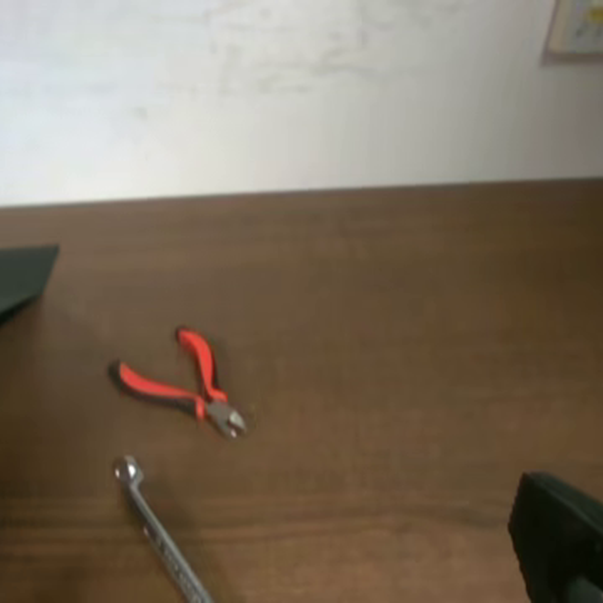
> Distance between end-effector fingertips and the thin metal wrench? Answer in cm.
24.8 cm
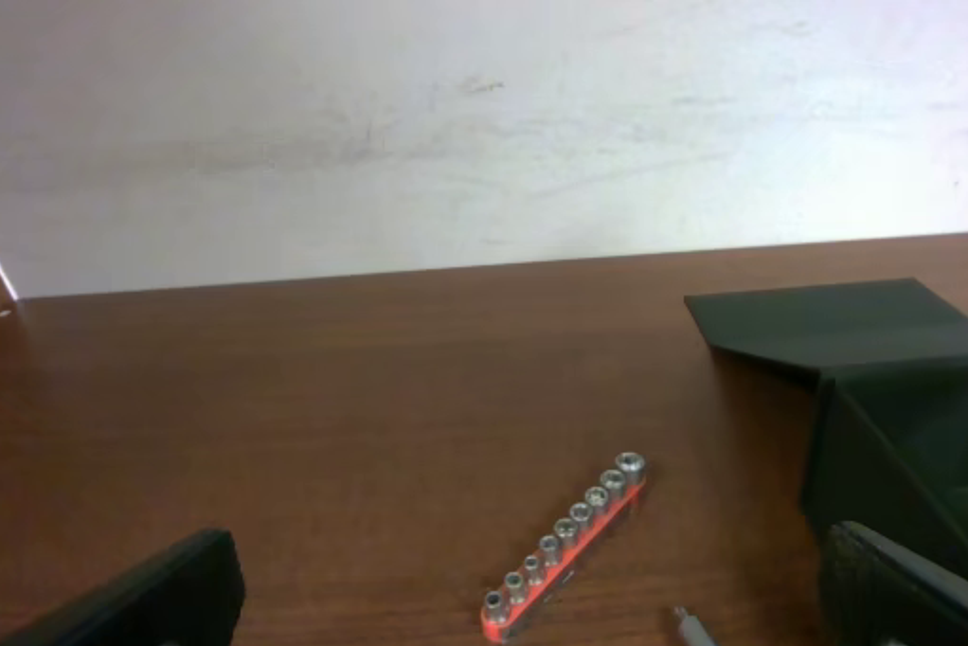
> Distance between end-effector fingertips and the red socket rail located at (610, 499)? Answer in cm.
23.2 cm
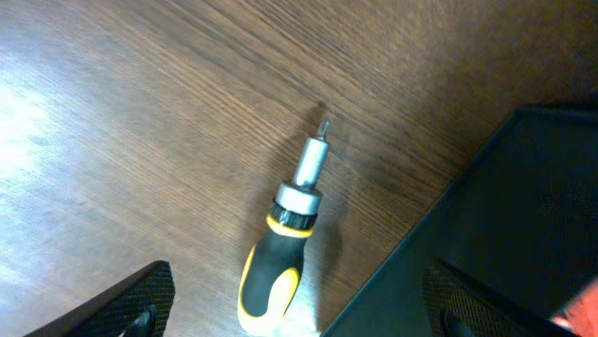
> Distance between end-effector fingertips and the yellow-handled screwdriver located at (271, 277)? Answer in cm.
5.9 cm
